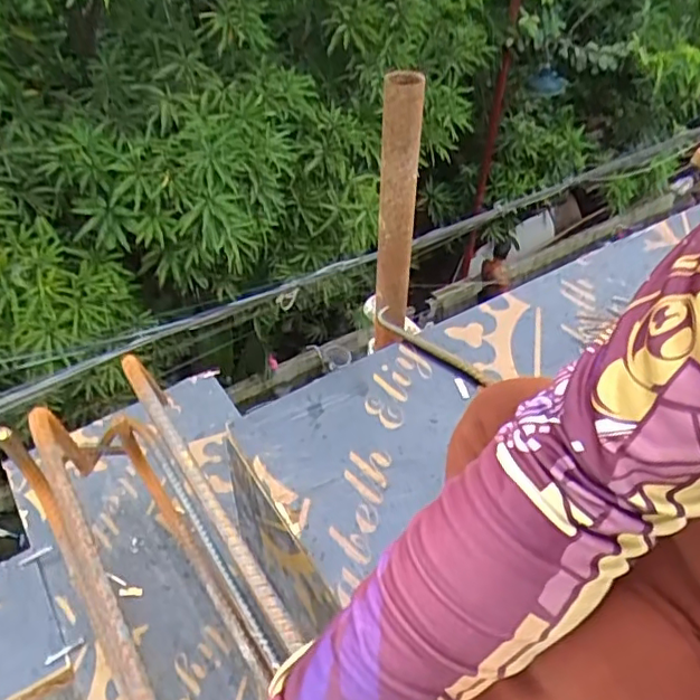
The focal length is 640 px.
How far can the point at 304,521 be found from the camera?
0.507m

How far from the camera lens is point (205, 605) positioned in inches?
28.44

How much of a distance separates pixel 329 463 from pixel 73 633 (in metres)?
0.380

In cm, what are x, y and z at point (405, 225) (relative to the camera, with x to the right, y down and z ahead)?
(7.5, -16.8, 86.8)

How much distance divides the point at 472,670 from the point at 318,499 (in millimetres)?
224

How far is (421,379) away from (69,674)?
19.27 inches

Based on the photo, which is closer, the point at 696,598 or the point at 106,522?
the point at 696,598

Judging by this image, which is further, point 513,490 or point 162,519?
point 162,519

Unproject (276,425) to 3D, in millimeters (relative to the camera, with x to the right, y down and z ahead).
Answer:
(-65, 67, 572)

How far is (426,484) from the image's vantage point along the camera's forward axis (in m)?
0.534

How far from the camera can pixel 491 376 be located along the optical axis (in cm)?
61.7

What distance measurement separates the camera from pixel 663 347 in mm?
267

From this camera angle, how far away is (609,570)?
32.7 cm

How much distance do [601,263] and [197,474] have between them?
1.650 ft

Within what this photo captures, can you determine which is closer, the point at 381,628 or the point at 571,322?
the point at 381,628

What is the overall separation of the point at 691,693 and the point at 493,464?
0.156 meters

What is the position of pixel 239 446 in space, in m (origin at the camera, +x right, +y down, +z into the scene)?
(-0.096, 0.084, 0.559)

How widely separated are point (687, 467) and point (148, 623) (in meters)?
0.619

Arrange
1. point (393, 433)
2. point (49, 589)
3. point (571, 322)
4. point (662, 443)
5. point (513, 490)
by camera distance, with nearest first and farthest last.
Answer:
1. point (662, 443)
2. point (513, 490)
3. point (393, 433)
4. point (571, 322)
5. point (49, 589)

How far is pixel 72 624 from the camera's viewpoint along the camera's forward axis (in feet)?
2.305

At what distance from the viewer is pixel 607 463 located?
0.291 m

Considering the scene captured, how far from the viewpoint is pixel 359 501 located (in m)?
0.521

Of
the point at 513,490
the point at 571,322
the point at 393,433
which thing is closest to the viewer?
the point at 513,490
